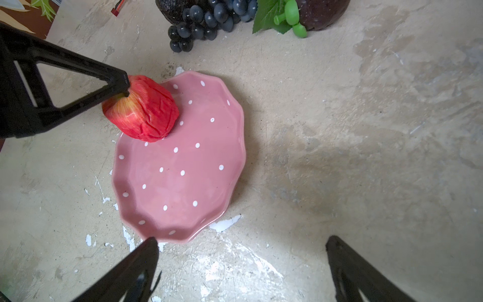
Are you pointing at the pink polka-dot fruit bowl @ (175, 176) closely enough that the miss is under 40 mm? -> no
How far ahead of the fingertips is the pink polka-dot fruit bowl, measured along the gripper's pointing direction? -> approximately 112 mm
